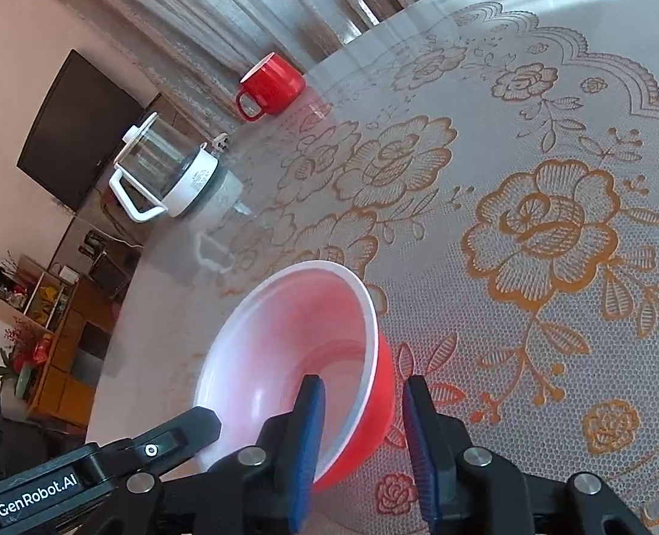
How far from the camera would you say the point at (x=586, y=289) is? Reply in plain English.
13.0 centimetres.
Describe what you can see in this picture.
A gripper with blue-padded fingers is at a red and white bowl on a table with a floral-patterned cover, with a red mug, a white-handled glass kettle and a dark screen farther back.
Is the red mug seen at (x=271, y=87) less than 100 centimetres away from where the picture was taken?
yes
Determine the distance from the red mug seen at (x=271, y=87) to the point at (x=513, y=18). Reply in plain English.
Roughly 38.6 centimetres.
Find the depth of the point at (x=164, y=314). Reply in plain English.
Its depth is about 43.3 centimetres.
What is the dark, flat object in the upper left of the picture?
It looks like a television screen.
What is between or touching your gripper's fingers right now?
The rim of a red bowl with a white inside is between the fingers.
